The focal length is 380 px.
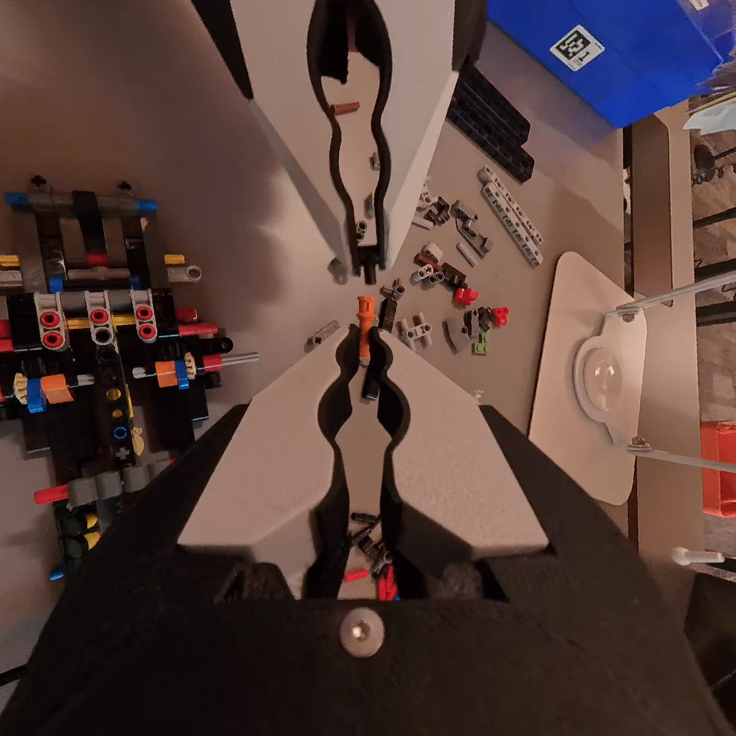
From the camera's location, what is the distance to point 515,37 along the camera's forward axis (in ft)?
1.178

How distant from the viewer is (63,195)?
165 mm

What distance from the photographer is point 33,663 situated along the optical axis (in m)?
0.049

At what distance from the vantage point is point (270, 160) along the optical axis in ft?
0.765

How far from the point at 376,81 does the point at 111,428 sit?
0.288 m

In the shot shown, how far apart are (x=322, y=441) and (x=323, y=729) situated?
0.049 m

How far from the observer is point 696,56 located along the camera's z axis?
0.350 meters

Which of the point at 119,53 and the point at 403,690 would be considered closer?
the point at 403,690

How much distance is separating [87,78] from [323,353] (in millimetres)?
202

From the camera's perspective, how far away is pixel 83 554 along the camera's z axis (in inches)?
5.86

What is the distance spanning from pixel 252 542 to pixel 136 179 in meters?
0.209

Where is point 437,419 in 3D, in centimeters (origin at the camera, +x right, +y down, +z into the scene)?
(1.6, 1.2, 9.0)

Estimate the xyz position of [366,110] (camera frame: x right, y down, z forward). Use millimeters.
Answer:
(-2, -184, 274)

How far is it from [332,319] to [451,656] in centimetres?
21.3

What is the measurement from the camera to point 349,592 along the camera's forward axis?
23.6 cm

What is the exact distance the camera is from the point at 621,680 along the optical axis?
0.151ft

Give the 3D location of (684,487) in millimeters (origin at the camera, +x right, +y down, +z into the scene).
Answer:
(384, 145, 464)

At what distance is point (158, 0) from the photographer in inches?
8.21

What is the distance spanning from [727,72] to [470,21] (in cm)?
33.2

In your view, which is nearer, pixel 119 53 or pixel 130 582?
pixel 130 582
